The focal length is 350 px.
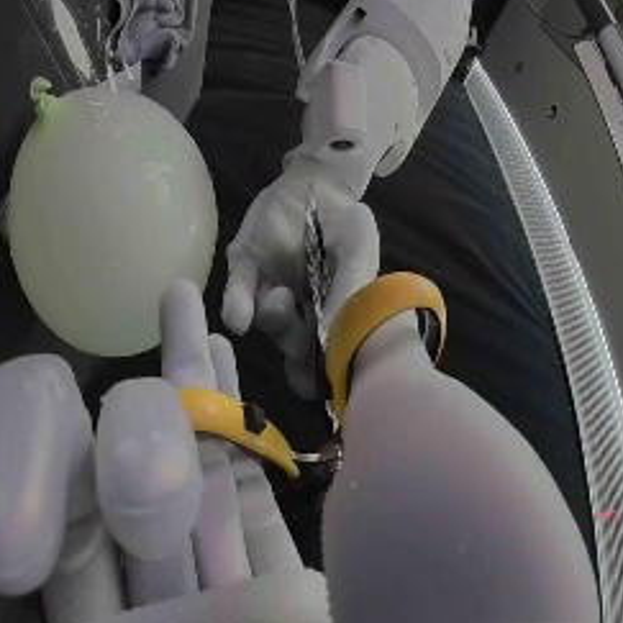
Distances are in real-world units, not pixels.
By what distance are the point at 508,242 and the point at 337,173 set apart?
5.554ft

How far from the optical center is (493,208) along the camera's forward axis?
5.548ft

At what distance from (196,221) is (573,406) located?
1.662m

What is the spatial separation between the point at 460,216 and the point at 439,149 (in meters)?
0.405

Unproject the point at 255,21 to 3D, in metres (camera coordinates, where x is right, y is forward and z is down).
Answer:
(-0.302, 1.714, -1.297)

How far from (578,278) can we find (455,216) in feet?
2.123

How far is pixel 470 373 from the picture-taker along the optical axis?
3.593 feet

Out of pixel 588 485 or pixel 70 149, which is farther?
pixel 588 485

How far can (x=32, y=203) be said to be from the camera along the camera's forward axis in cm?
17.2

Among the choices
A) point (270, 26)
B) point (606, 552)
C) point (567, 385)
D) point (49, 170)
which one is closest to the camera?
point (49, 170)

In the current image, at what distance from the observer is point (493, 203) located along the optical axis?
67.62 inches

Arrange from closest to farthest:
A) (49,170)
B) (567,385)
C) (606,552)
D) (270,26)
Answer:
(49,170)
(606,552)
(567,385)
(270,26)

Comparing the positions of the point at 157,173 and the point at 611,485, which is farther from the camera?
the point at 611,485

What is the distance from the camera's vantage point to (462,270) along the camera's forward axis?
4.332ft

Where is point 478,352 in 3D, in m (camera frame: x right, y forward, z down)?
(0.596, 1.154, 0.099)

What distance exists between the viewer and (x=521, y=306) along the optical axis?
1.410 metres

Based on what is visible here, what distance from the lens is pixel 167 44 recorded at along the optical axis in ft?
1.359

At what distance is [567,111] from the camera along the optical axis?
1.524 m

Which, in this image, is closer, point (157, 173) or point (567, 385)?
point (157, 173)

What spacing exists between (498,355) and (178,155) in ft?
4.193

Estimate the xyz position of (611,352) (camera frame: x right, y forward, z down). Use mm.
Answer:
(1260, 1135, 67)

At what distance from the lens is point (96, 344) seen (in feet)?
0.712

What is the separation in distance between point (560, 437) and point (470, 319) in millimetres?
566
